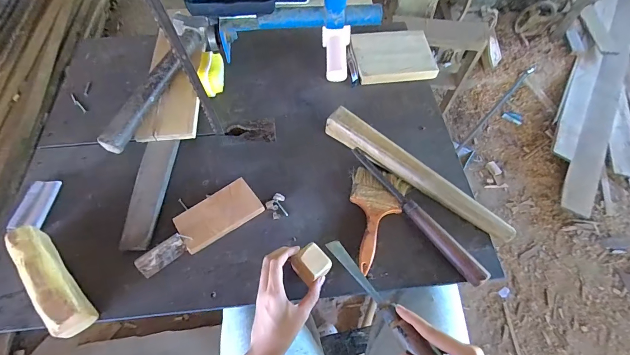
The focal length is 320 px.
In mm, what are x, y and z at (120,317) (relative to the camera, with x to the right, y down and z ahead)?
(-281, 201, 465)

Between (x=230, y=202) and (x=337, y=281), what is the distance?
0.701ft

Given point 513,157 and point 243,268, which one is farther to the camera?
point 513,157

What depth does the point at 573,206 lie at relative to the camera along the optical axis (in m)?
1.412

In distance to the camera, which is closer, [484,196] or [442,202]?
[442,202]

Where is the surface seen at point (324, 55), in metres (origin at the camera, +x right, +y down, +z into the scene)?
(0.021, -0.281, 0.745)

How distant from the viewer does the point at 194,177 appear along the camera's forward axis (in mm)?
572

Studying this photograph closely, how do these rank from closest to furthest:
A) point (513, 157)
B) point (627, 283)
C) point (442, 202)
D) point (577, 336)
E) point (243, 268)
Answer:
point (243, 268) < point (442, 202) < point (577, 336) < point (627, 283) < point (513, 157)

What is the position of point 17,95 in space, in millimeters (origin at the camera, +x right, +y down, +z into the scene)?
(-1223, -337, 1327)

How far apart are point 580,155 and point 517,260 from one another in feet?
2.161

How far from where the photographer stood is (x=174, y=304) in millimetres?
478

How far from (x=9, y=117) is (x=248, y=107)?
121.8 cm

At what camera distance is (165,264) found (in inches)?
19.36

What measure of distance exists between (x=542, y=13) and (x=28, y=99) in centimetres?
257.4

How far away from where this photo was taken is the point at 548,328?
1174 mm

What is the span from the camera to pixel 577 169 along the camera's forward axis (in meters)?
1.512

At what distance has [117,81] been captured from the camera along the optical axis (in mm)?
699

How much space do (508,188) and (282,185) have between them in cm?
132.7

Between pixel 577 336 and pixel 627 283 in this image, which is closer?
pixel 577 336

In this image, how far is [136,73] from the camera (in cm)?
70.8

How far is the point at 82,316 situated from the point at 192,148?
0.307 meters

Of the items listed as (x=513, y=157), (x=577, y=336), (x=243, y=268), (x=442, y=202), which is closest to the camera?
(x=243, y=268)

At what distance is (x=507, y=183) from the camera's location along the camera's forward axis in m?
1.504
